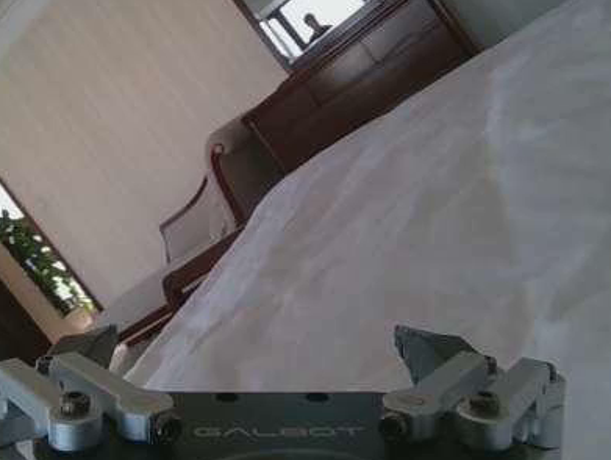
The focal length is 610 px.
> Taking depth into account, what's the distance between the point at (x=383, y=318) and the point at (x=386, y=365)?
A straight line from the point at (x=383, y=318) to the point at (x=386, y=365) would be 2.9 inches long.
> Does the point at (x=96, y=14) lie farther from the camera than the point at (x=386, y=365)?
Yes.
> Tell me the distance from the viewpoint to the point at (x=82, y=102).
Seen from the camera, the point at (x=82, y=102) lies at a depth of 161.0 inches.
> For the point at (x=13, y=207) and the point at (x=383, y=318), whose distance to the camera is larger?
In this photo, of the point at (x=13, y=207) and the point at (x=383, y=318), the more distant one is the point at (x=13, y=207).
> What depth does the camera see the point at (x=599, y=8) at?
Along the camera's viewing axis, the point at (x=599, y=8) is 35.9 inches out.
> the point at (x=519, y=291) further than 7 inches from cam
Yes.
